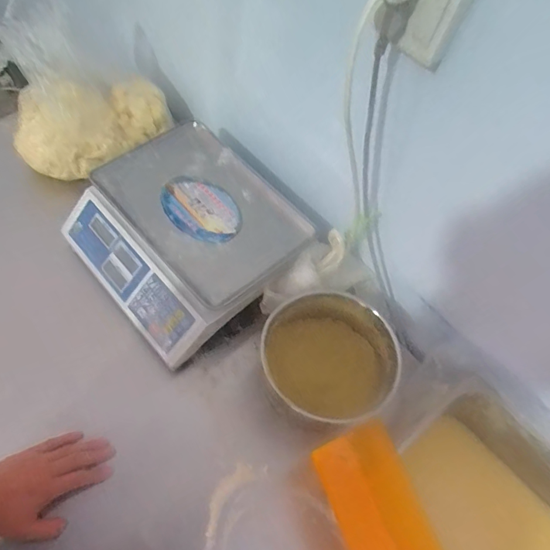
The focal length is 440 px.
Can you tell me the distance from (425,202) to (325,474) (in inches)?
15.95

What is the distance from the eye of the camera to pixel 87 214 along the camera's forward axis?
2.448 feet

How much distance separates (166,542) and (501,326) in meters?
0.561

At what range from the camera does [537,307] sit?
24.51 inches

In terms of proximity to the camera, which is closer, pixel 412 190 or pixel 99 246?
pixel 412 190

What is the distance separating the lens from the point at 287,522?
60.4 centimetres

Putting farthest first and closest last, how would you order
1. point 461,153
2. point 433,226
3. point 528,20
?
point 433,226 > point 461,153 > point 528,20

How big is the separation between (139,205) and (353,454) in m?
0.504

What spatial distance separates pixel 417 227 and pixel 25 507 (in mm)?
676

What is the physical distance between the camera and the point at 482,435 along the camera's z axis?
66.8 centimetres

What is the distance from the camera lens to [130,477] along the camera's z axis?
0.608 meters

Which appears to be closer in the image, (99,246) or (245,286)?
(245,286)

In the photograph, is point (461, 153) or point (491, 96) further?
point (461, 153)

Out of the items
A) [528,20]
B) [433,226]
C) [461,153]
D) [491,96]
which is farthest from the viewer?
[433,226]

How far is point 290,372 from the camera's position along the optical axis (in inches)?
27.38

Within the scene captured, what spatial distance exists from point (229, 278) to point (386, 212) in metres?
0.259

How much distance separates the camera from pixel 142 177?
74.2 cm

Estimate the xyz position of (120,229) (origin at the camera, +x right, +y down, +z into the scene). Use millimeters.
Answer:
(-260, -74, 717)

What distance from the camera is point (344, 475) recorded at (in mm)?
542

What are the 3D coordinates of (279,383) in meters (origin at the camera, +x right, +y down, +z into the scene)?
(0.005, 0.172, 0.680)

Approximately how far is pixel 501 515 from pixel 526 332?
0.857ft

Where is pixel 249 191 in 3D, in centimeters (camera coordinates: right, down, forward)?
(-4.7, -14.1, 76.7)

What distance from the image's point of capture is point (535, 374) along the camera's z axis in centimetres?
62.5
